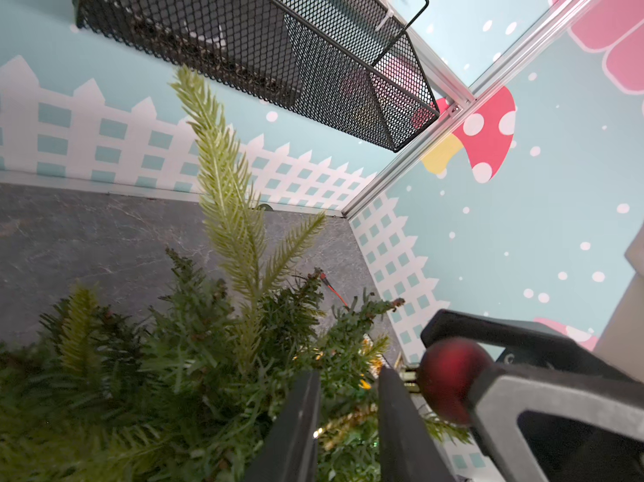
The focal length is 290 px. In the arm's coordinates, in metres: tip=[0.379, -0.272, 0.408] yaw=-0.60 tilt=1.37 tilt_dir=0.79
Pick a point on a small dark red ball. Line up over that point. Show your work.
Small dark red ball: at (455, 361)
Where the gripper would land: (344, 414)
Gap right in the image: about 0.020 m
Gap up in the image: about 0.011 m
Image right, in the arm's axes = (cos(yaw), sin(yaw)) = (cos(-0.60), sin(-0.60)) = (0.825, -0.565)
Image up, in the arm's axes = (-sin(yaw), cos(yaw)) = (0.565, 0.825)
Move = gap right * image right + gap up * image up = 0.020 * (0.825, -0.565) + 0.011 * (0.565, 0.825) = (0.023, -0.002) m
Goal = tip + move = (0.379, -0.272) + (0.023, -0.002) = (0.402, -0.274) m
Length of the move = sqrt(0.023^2 + (-0.002)^2) = 0.023 m
Lined up already (within 0.02 m)? 0.023 >= 0.02, so no
